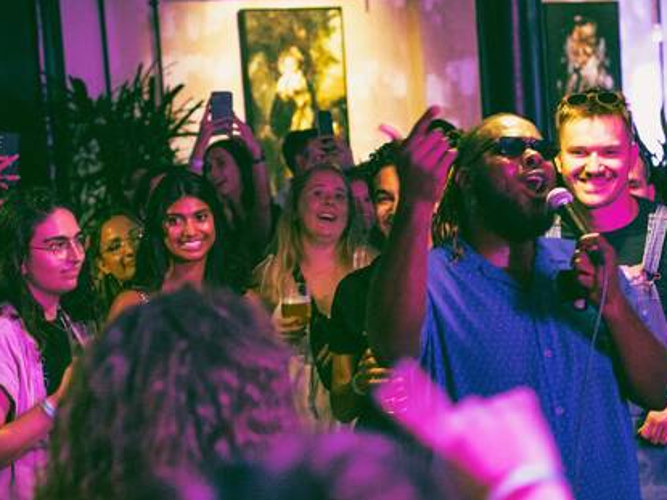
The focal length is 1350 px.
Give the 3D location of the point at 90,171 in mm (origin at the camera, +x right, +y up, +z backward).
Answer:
(-1552, 503, -8771)

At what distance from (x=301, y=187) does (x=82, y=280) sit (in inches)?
41.8

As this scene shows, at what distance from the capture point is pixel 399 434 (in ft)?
10.2

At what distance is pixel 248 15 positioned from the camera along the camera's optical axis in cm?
944

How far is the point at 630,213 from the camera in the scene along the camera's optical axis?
128 inches

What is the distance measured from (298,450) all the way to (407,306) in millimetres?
1575

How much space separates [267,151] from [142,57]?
1048 mm

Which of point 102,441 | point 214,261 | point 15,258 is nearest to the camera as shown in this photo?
point 102,441

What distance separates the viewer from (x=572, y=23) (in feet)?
33.8

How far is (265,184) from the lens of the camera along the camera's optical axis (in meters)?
6.02

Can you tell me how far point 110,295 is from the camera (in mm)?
4838

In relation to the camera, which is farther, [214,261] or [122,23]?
[122,23]

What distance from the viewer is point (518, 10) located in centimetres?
489

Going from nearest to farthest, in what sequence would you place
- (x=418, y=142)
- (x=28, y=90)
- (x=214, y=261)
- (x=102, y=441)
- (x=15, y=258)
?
(x=102, y=441)
(x=418, y=142)
(x=15, y=258)
(x=214, y=261)
(x=28, y=90)

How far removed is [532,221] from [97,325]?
162 centimetres

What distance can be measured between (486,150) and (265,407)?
1.26 meters

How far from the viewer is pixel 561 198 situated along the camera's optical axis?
8.41 feet

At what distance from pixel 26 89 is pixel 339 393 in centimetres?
534

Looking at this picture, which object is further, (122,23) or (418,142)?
(122,23)

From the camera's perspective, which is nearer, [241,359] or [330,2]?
[241,359]

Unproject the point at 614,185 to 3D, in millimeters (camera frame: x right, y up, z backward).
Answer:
(667, 153, -3167)

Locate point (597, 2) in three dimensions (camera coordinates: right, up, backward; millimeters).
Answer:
(2044, 1921, -10398)

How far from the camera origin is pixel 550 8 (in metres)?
10.2
